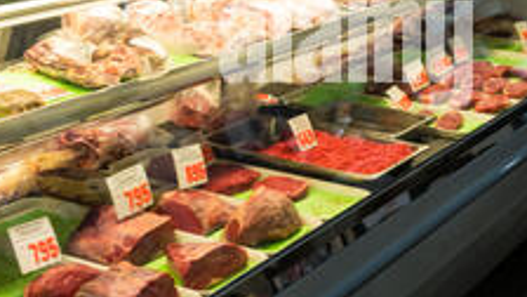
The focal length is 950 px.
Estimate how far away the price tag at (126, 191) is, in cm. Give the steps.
Edges: (122, 169), (138, 214)
Real size ~ 13.0 cm
Apparent size = sqrt((138 - 122)**2 + (214 - 169)**2) = 48 px
Depth = focal length * real size / apparent size = 950 * 13.0 / 48 = 257.3 cm
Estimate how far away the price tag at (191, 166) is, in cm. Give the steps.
Edges: (186, 145), (195, 187)
Real size ~ 12.8 cm
Apparent size = sqrt((195 - 186)**2 + (187 - 145)**2) = 43 px
Depth = focal length * real size / apparent size = 950 * 12.8 / 43 = 282.8 cm
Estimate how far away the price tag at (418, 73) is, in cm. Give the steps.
Edges: (408, 62), (422, 89)
Real size ~ 12.2 cm
Apparent size = sqrt((422 - 408)**2 + (89 - 62)**2) = 30 px
Depth = focal length * real size / apparent size = 950 * 12.2 / 30 = 386.3 cm
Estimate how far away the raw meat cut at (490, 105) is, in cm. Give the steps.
Edges: (474, 103), (511, 104)
Real size ~ 14.5 cm
Apparent size = sqrt((511 - 474)**2 + (104 - 103)**2) = 37 px
Depth = focal length * real size / apparent size = 950 * 14.5 / 37 = 372.3 cm
